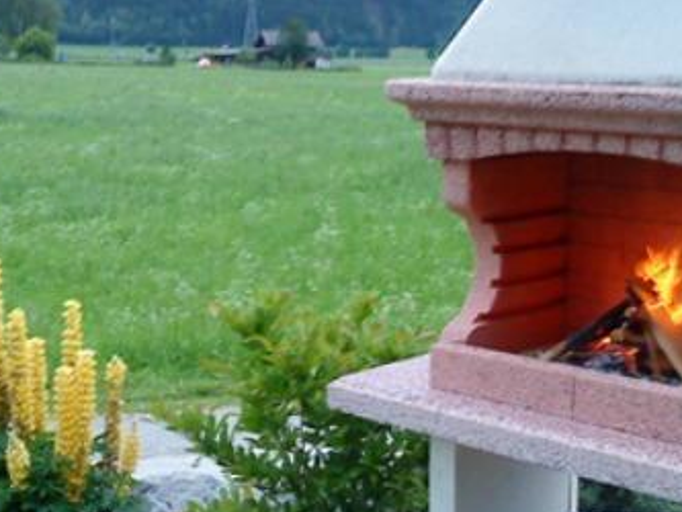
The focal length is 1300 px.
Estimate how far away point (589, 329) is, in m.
3.90
